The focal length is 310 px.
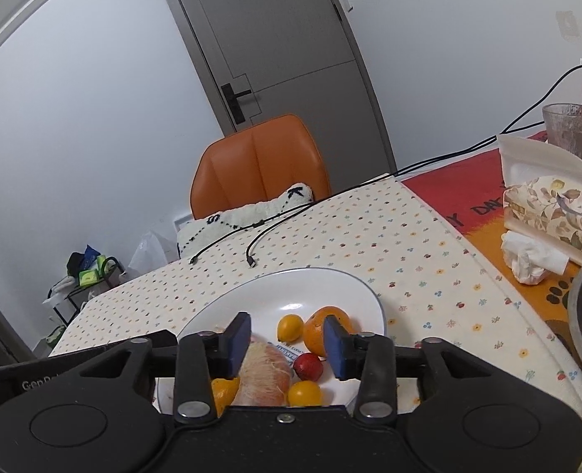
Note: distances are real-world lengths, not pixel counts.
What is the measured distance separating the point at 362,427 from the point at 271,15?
1858mm

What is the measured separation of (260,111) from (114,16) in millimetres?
1130

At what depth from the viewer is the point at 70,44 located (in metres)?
1.280

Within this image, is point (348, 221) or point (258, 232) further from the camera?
point (258, 232)

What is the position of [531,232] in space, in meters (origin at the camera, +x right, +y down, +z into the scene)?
(0.259, -0.007, 0.259)

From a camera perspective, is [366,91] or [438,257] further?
[366,91]

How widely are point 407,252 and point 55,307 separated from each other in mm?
2338

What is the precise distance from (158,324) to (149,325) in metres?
0.022

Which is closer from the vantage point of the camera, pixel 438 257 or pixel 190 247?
pixel 438 257

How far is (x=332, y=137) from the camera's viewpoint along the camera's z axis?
5.670 ft

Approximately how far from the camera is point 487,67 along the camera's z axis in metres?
0.674

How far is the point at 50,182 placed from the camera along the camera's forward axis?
5.247 ft

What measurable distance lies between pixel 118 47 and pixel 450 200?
1888 millimetres

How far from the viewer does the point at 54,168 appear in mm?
1571

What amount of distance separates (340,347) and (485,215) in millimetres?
351

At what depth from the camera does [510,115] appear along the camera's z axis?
2.220 feet

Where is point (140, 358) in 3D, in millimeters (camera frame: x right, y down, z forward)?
(-43, 34, 76)

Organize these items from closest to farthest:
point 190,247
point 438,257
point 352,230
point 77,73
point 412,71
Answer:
1. point 438,257
2. point 352,230
3. point 190,247
4. point 412,71
5. point 77,73

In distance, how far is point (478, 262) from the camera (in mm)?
275

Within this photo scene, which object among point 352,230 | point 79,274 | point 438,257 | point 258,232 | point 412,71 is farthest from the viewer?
point 79,274

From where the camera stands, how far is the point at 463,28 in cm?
67.3

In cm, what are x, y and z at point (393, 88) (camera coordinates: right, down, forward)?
(51.1, -74.3, 137.0)

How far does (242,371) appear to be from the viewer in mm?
219
